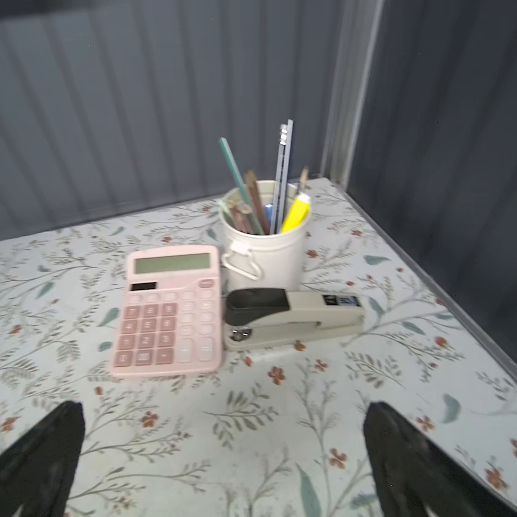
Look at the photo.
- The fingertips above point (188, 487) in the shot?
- yes
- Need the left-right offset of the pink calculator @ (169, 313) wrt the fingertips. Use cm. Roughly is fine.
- left by 6 cm
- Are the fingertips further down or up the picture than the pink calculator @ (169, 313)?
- down
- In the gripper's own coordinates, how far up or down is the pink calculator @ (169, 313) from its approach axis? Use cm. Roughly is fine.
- down by 12 cm
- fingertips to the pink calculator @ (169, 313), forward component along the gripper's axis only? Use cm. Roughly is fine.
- 20 cm
